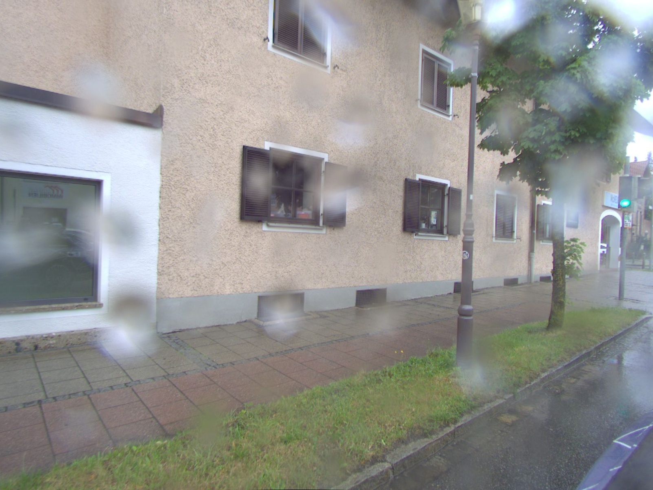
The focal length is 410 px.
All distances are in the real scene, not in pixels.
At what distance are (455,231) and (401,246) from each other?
2.22 meters

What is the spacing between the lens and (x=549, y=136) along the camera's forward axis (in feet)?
18.3

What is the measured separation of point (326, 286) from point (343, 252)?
754 mm

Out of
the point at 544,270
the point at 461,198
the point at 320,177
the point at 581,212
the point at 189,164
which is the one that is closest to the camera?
the point at 189,164

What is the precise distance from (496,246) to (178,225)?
9.37m

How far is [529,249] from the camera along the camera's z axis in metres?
13.4

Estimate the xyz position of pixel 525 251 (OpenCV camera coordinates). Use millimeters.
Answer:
(6232, 185, 13174)

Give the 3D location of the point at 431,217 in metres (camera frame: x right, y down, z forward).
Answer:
(2.51, -0.64, 9.94)

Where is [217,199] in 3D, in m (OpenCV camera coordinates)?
(-1.67, -0.68, 6.12)

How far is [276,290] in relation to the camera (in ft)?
22.5

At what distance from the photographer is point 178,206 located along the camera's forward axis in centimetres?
570

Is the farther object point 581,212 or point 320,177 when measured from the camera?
point 581,212

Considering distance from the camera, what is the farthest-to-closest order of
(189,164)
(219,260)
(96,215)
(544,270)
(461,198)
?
(544,270) → (461,198) → (219,260) → (189,164) → (96,215)

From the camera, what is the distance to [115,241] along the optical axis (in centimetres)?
517

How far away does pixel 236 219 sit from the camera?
249 inches

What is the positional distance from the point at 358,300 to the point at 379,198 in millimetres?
2084

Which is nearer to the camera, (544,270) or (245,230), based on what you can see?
(245,230)

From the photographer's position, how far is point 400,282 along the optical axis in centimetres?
910

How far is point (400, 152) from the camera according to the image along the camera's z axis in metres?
8.95

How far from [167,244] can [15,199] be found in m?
3.41

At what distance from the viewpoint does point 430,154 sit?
9.68m

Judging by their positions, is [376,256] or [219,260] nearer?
[219,260]

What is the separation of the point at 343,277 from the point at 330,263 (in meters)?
0.44
